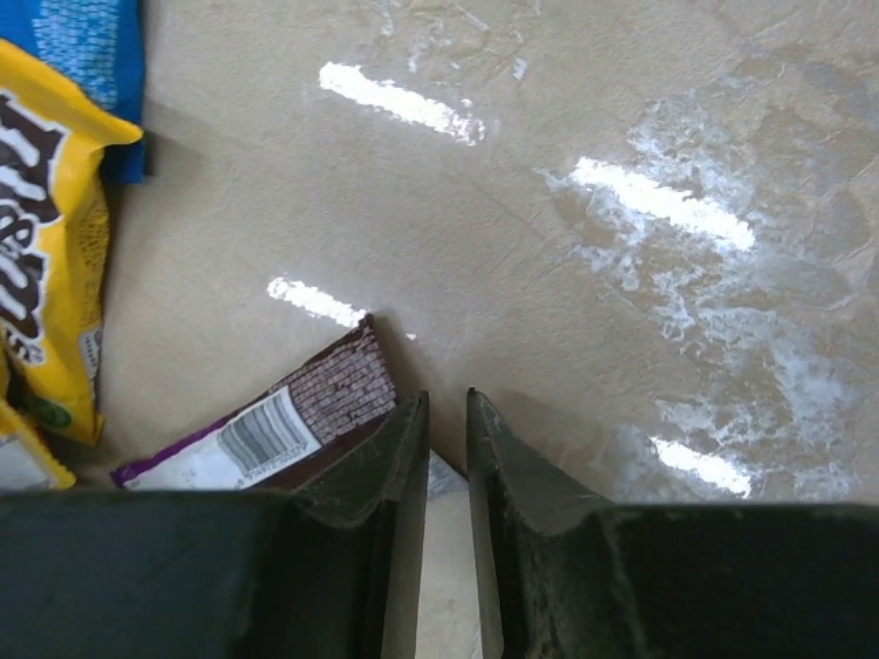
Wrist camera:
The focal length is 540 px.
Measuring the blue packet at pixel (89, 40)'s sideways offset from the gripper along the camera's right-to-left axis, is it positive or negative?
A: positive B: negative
A
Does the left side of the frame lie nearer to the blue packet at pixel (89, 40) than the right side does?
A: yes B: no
A
